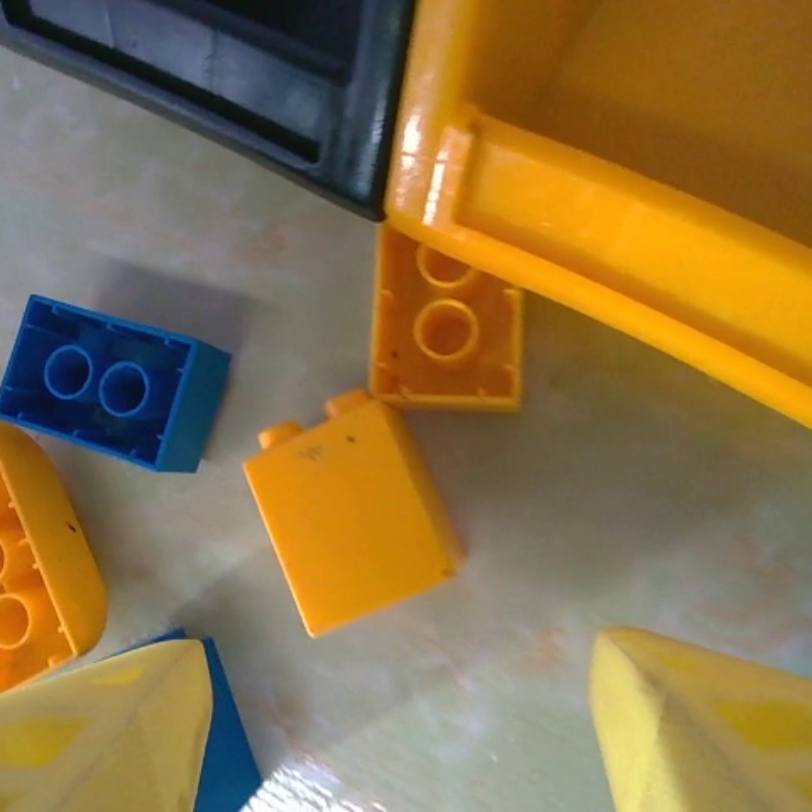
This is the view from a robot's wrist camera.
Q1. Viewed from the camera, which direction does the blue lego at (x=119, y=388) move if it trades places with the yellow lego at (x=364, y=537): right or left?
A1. Right

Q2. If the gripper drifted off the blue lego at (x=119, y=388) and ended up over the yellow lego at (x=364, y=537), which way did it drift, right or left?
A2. Right

